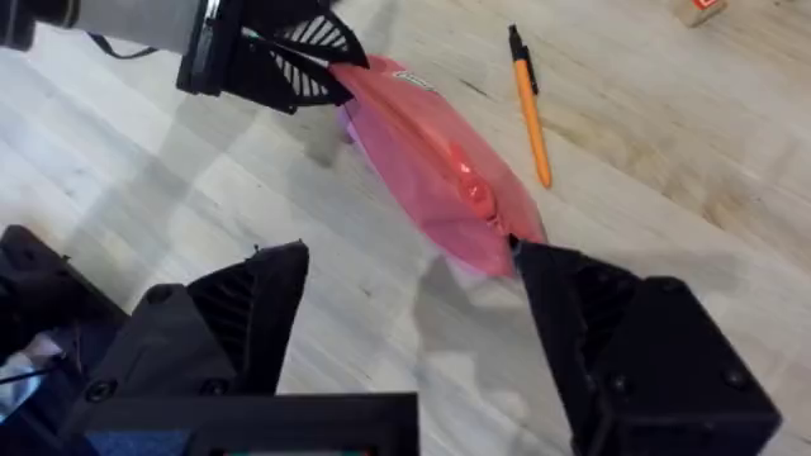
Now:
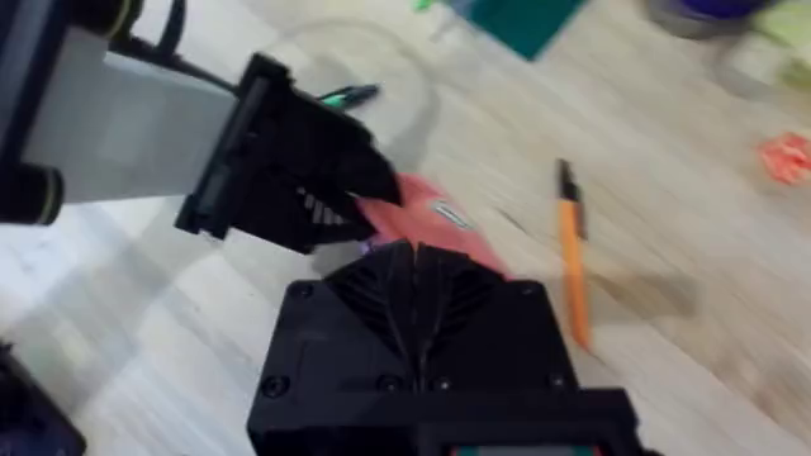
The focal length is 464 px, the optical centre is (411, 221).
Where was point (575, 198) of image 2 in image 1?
[526, 57]
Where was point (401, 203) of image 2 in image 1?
[368, 66]
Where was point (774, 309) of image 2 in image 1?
[714, 130]
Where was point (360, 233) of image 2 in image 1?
[336, 98]
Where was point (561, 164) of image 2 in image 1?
[511, 30]
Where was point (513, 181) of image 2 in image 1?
[472, 53]
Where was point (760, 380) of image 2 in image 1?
[705, 194]
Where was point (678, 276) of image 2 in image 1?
[625, 114]
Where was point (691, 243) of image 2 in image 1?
[634, 83]
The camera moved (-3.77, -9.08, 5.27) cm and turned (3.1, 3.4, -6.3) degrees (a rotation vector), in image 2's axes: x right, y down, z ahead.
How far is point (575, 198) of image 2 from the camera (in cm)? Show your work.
Same point in image 1: (526, 57)
Lens distortion: small
Without the rotation = (526, 57) rotated by (-3.1, -3.4, 6.3) degrees = (511, 98)
Parallax in y = 98 - 198 = -100 px
Pixels from centre = 98 - 221 = -123 px
Depth = (focal length * move down - pixels from centre * move ahead) / parallax = (464 * (-9.08) - (-123) * 5.27) / (-100) = (-4213.12 - (-648.21)) / (-100) = -3564.91 / (-100) = 35.6 cm
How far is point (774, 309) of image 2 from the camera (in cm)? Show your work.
Same point in image 1: (714, 130)
Lens distortion: small
Without the rotation = (714, 130) rotated by (-3.1, -3.4, 6.3) degrees = (681, 189)
Parallax in y = 189 - 309 = -120 px
Pixels from centre = 189 - 221 = -32 px
Depth = (focal length * move down - pixels from centre * move ahead) / parallax = (464 * (-9.08) - (-32) * 5.27) / (-120) = (-4213.12 - (-168.64)) / (-120) = -4044.48 / (-120) = 33.7 cm
